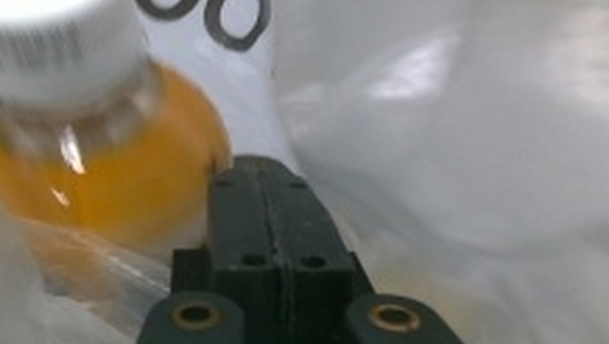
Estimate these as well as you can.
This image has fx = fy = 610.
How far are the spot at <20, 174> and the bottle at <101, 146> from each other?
~1.8 cm
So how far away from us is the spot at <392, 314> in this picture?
Depth: 7.2 cm.
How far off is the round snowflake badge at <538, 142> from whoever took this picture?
I can't find the round snowflake badge in this picture.
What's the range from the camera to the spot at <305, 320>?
Looks like 7.8 cm.
